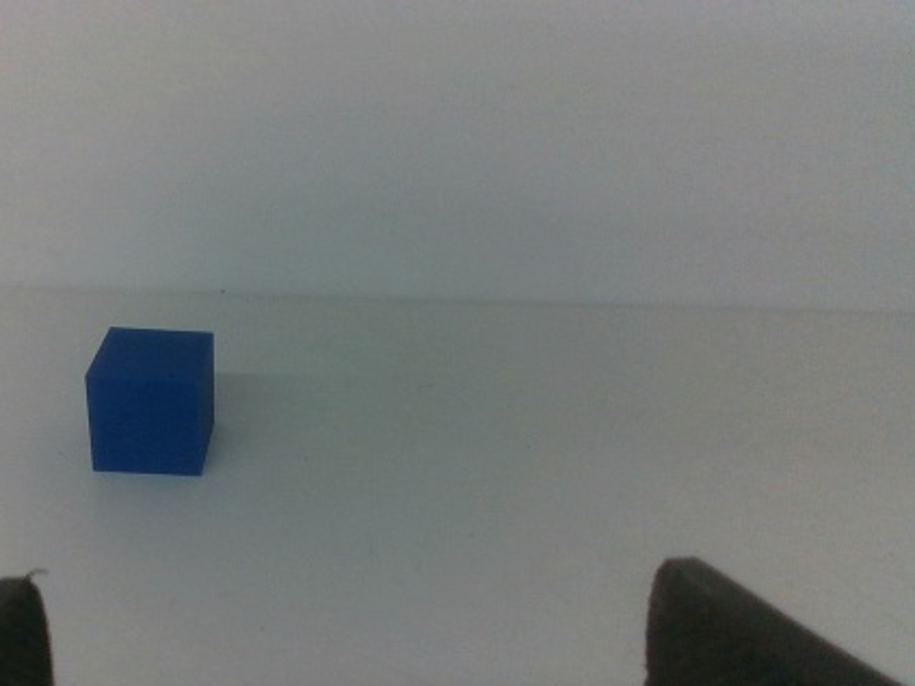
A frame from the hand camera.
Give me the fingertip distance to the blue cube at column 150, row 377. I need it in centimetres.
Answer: 32.6cm away.
